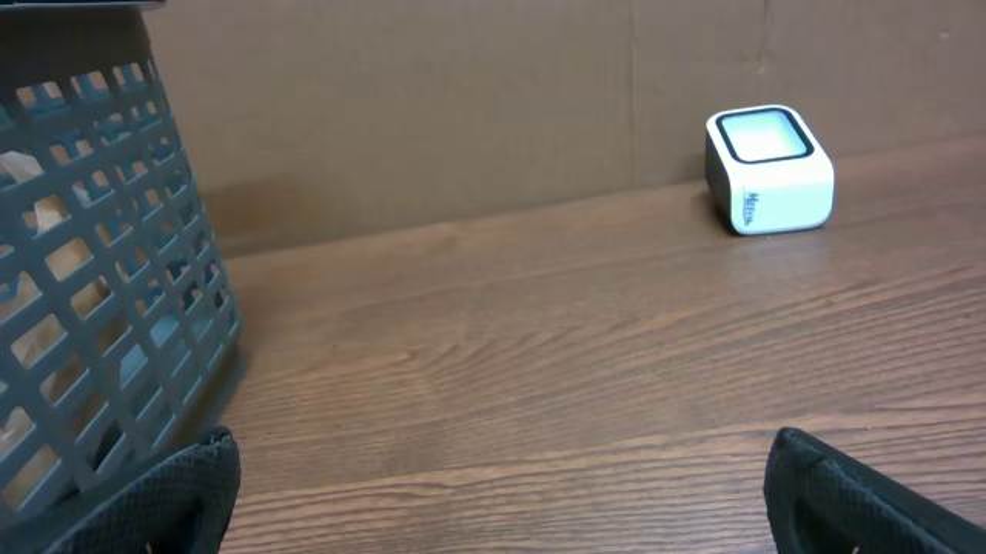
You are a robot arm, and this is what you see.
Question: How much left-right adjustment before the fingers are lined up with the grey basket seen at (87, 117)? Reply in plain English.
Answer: The side-to-side move that centers the gripper on the grey basket seen at (87, 117) is 21.7 cm left.

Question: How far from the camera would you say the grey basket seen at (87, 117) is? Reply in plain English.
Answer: Seen from the camera, the grey basket seen at (87, 117) lies at a depth of 26.3 cm.

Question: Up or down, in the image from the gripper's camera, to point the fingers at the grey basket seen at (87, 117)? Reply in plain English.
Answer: In this camera frame, the fingers aim at the grey basket seen at (87, 117) once they move up.

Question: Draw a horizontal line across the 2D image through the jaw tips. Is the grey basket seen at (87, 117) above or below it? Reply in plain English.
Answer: In the 2D image, the grey basket seen at (87, 117) is above the jaw tips.

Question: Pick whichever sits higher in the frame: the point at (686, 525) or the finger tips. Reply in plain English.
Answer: In the frame, the finger tips appear higher than the point at (686, 525).

